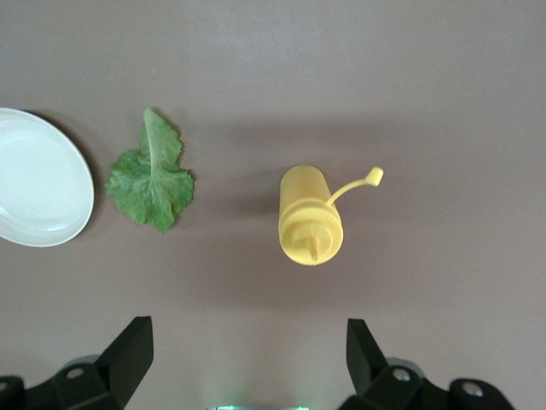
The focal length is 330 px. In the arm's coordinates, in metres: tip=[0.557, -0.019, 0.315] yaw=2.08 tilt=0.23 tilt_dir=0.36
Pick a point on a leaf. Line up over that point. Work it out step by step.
Leaf: at (148, 187)
Where the gripper would land: (272, 172)
Offset right in the picture: about -0.172 m
Offset up in the picture: about -0.015 m
Picture right, in the arm's axes = (cos(yaw), sin(yaw)) = (cos(2.08), sin(2.08)) = (-0.487, 0.873)
Picture up, in the arm's axes = (-sin(yaw), cos(yaw)) = (-0.873, -0.487)
Move = offset right * picture right + offset up * picture up = -0.172 * (-0.487, 0.873) + (-0.015) * (-0.873, -0.487) = (0.097, -0.143) m
New position = tip + move = (0.557, -0.019) + (0.097, -0.143) = (0.654, -0.162) m
Distance to move = sqrt(0.097^2 + (-0.143)^2) = 0.173 m
Lined up before moving (within 0.02 m)? 0.173 >= 0.02, so no
